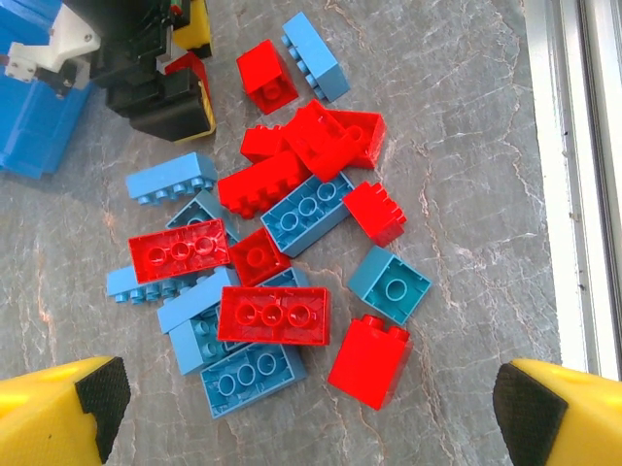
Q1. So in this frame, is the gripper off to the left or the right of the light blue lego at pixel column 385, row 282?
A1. left

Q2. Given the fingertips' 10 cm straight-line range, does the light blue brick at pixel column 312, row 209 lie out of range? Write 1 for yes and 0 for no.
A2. 1

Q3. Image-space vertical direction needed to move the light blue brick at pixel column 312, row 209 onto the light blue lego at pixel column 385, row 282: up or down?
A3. down

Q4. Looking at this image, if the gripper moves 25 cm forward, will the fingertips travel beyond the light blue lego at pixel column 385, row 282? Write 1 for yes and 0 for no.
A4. 1

